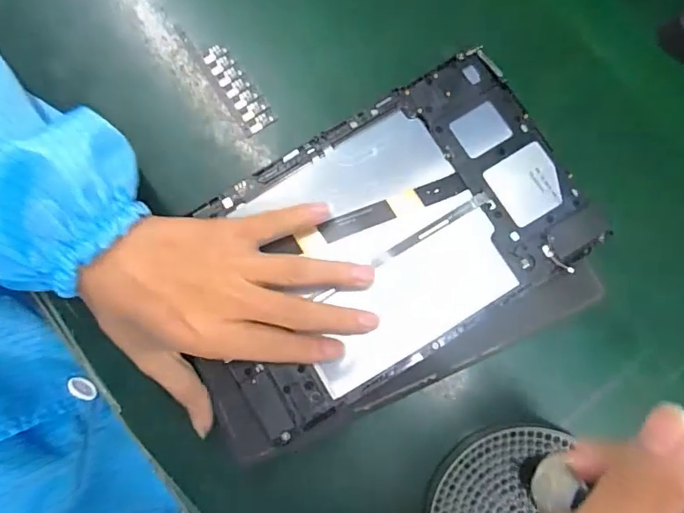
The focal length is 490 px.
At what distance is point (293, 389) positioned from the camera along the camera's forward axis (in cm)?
28.7

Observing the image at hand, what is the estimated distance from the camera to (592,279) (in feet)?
0.969

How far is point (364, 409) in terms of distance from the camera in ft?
0.957

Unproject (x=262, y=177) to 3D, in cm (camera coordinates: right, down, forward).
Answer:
(-5.0, -4.9, 31.0)

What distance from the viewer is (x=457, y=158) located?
1.006 feet

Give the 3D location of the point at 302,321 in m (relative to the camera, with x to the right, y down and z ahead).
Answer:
(-0.021, 0.035, 0.271)

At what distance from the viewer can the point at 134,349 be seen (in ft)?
0.879

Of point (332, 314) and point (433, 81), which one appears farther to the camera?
point (433, 81)

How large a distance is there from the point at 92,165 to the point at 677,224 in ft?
1.160

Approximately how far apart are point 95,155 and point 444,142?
19.9 cm

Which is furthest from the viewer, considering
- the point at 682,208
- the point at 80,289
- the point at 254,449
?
the point at 682,208

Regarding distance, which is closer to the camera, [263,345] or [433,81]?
[263,345]

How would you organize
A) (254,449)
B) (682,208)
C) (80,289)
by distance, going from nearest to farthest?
1. (80,289)
2. (254,449)
3. (682,208)

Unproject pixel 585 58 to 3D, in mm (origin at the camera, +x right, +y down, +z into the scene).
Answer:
(167, -135, 338)

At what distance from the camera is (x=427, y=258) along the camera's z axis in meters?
0.600

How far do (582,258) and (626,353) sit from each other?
0.068 meters

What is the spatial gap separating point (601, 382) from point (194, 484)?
0.255 meters

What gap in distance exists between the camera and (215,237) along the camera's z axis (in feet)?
0.887

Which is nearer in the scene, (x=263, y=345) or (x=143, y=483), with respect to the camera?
(x=263, y=345)

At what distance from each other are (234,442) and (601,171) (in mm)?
295

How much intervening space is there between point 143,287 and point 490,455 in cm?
21.4

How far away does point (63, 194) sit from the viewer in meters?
0.242

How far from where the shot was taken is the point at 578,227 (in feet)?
0.972
